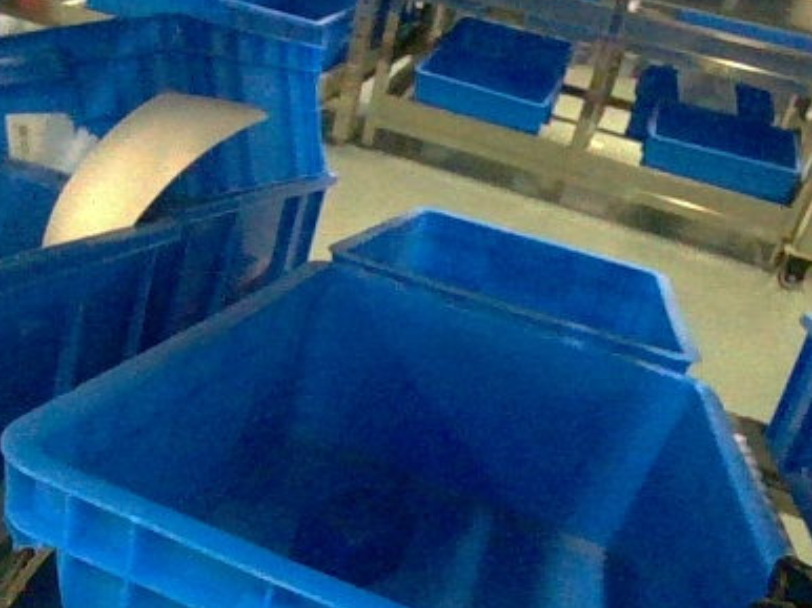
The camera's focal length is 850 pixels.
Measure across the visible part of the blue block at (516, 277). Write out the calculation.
Actual size ≈ 32.0 cm
Opposite edges: (359, 233), (684, 326)
Size in pixels = √((684 − 359)² + (326 − 233)²) = 338 px
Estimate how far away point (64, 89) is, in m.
0.75
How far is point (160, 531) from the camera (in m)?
0.28
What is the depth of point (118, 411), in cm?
38.4
